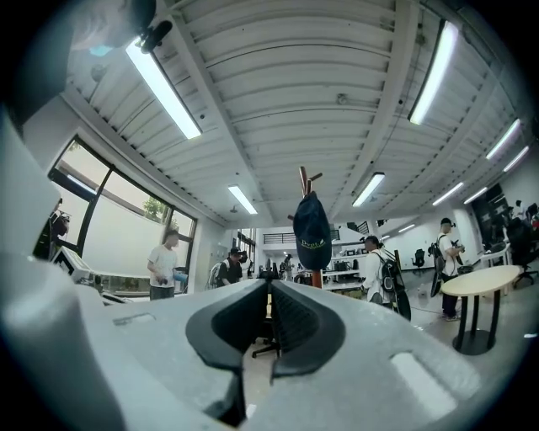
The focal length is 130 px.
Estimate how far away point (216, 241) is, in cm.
405.1
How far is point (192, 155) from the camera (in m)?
1.793
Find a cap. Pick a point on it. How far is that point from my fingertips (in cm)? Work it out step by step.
Where the fingertips would meet: pixel (262, 278), depth ~ 10.7 cm
Cap: pixel (312, 231), depth ~ 39.3 cm
Forward = object depth - fingertip depth = 39.3 - 10.7 = 28.6 cm
Right of the fingertips ~ 13.9 cm
Down from the fingertips ~ -1.1 cm
Total distance = sqrt(forward**2 + right**2 + down**2) = sqrt(28.6**2 + 13.9**2 + (-1.1)**2) = 31.8 cm
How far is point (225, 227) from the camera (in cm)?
436.3
